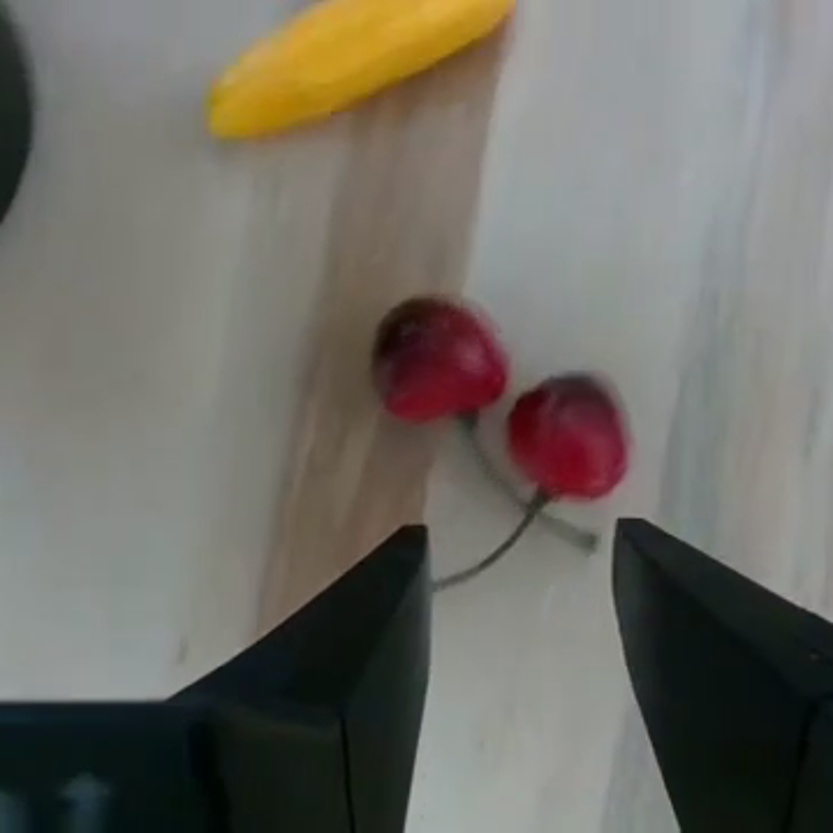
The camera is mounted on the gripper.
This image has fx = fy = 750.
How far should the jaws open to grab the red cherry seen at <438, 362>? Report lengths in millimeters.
22 mm.
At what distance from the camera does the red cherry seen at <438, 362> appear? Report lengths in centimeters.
12.9 cm.
